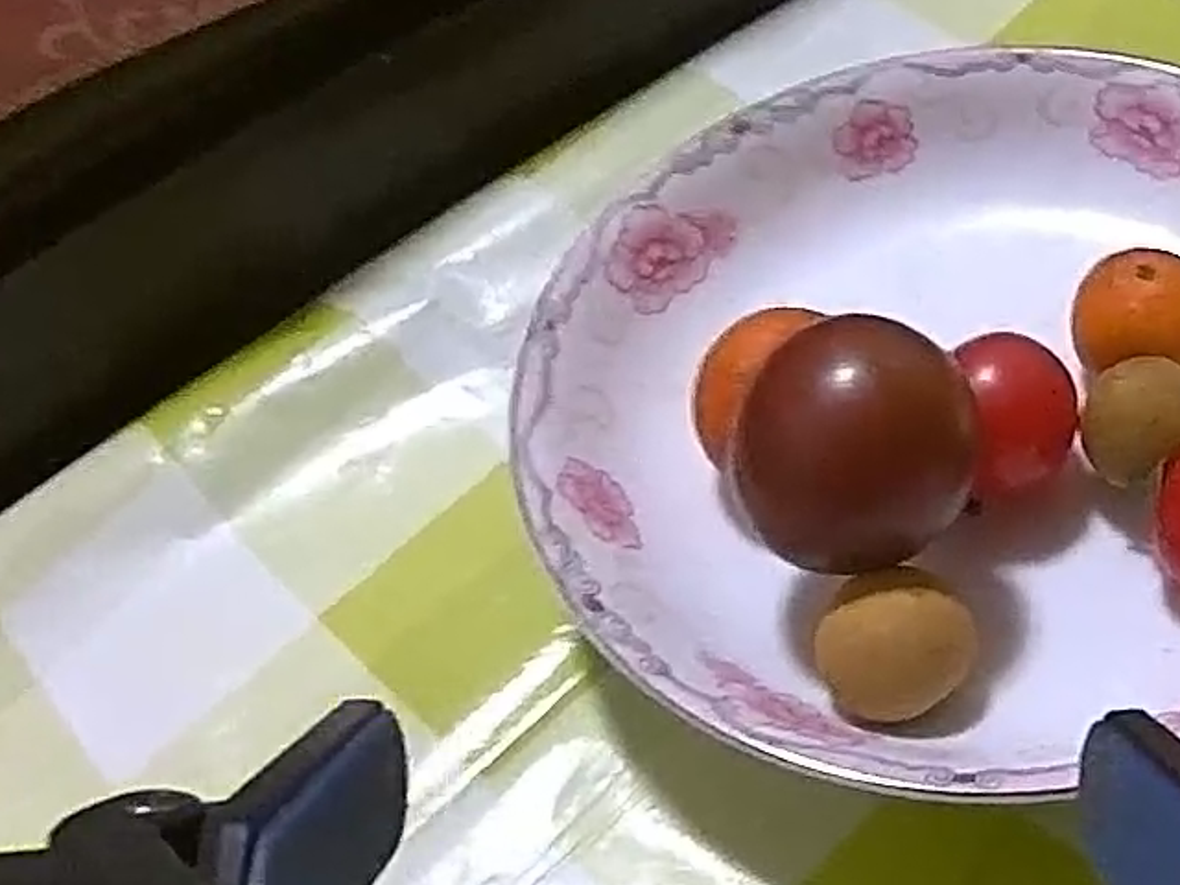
If the small tan longan near [896, 631] slid sideways at a constant speed, which way, left or right, would get it out of the photo later?
left
Suppose the brownish fruit near [856, 423] moved straight down the image without any sideways drift. Would it end up in the right half of the frame?
yes
